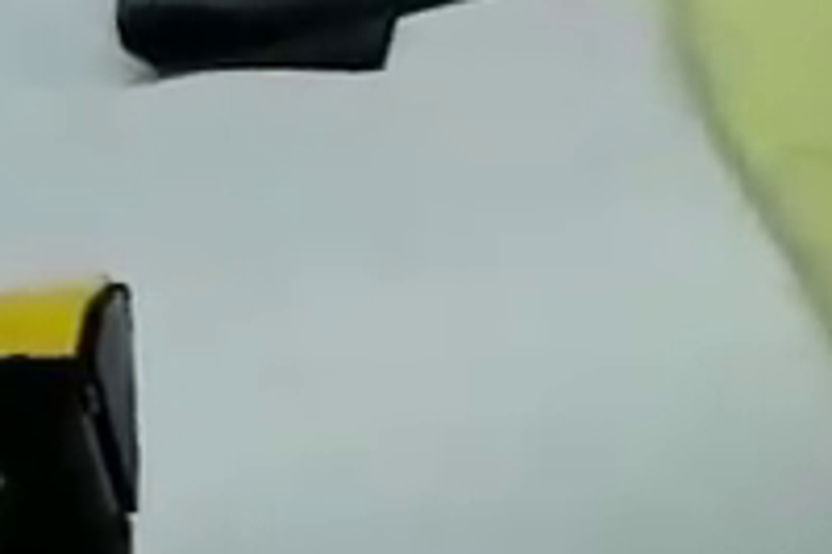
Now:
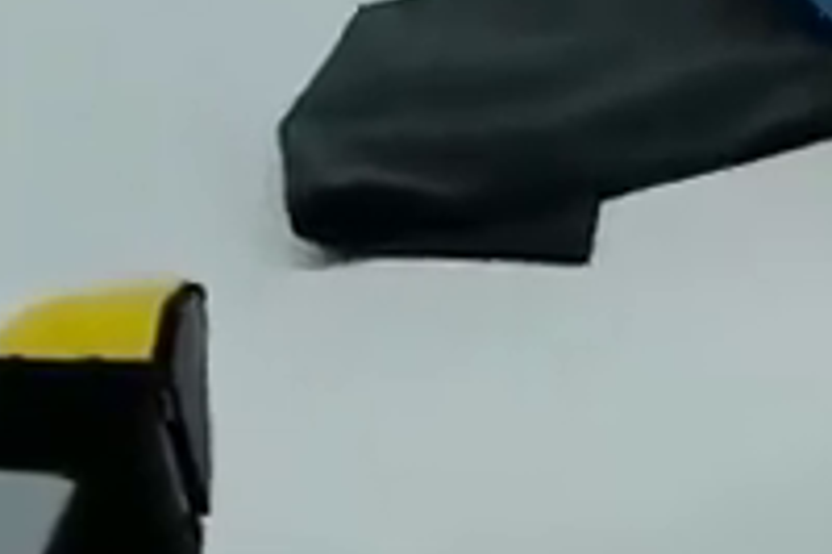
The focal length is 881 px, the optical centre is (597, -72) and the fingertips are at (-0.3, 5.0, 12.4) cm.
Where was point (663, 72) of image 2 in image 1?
out of view
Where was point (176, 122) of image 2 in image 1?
out of view
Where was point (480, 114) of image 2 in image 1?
out of view
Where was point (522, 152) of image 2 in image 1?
out of view
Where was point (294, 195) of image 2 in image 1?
[125, 17]
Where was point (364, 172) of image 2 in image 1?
out of view
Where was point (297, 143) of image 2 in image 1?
out of view
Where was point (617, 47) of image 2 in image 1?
out of view
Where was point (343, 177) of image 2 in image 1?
[169, 0]
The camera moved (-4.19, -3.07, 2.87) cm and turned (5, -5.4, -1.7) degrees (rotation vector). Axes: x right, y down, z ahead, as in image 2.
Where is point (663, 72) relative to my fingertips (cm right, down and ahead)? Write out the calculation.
Same point in image 1: out of view, so can't triangulate
Depth ≈ 30.7 cm
Right of the camera = (x - centre x) · depth / focal length = (663 - 597) · 30.7 / 881 = 2.3 cm
Down from the camera = (y - centre y) · depth / focal length = (72 - (-72)) · 30.7 / 881 = 5.0 cm
Offset = (right, down, depth) - fingertips = (2.3, 5.0, 30.7) - (-0.3, 5.0, 12.4) = (2.6, 0.0, 18.3) cm
Would the fingertips close on that exact spot? no
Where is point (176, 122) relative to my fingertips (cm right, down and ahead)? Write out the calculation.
Same point in image 1: out of view, so can't triangulate
Depth ≈ 28.5 cm
Right of the camera ≈ -15.1 cm
Down from the camera ≈ 7.0 cm
Offset = (right, down, depth) - fingertips = (-15.1, 7.0, 28.5) - (-0.3, 5.0, 12.4) = (-14.8, 2.0, 16.1) cm
Would the fingertips close on that exact spot? no
